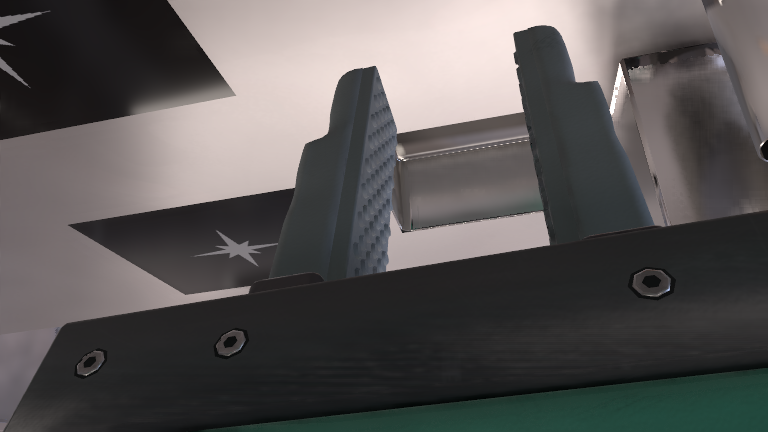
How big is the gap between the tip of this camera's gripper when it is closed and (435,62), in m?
0.57

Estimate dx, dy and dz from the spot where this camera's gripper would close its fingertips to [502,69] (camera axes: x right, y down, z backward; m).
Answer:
(0.118, -0.134, -0.570)

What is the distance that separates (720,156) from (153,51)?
592mm

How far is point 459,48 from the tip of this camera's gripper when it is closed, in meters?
0.56

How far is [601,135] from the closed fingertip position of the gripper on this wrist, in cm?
5.7

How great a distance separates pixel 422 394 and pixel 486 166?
3.644 ft

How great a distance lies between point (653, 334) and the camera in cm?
6.5

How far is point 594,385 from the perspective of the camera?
2.54 inches

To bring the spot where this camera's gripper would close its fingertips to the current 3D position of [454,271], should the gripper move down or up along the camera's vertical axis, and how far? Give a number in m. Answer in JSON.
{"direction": "down", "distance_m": 0.040}

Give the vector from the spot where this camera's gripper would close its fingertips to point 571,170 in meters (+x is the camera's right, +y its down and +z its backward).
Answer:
(0.014, 0.026, 0.055)

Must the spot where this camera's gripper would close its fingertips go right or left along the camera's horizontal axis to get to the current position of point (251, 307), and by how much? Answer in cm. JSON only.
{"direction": "left", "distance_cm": 3.4}

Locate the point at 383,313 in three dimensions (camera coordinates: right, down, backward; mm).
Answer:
(0, 12, -77)

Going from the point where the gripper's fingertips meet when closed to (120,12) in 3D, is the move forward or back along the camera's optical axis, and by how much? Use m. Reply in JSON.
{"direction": "forward", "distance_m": 0.447}

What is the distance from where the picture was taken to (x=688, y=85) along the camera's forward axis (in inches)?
27.30

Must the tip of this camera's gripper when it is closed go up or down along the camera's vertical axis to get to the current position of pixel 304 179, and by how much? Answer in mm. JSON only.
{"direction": "down", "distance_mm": 26}

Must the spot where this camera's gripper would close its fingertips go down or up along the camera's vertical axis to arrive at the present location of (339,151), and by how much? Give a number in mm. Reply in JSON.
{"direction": "down", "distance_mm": 20}

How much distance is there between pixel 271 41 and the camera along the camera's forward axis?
66.0cm

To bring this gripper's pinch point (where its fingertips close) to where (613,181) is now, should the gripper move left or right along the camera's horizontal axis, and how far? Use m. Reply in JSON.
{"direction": "right", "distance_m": 0.019}

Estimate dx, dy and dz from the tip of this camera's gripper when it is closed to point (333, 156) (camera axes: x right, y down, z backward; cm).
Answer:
(-2.7, 2.1, 3.1)

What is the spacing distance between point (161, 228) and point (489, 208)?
0.56 metres
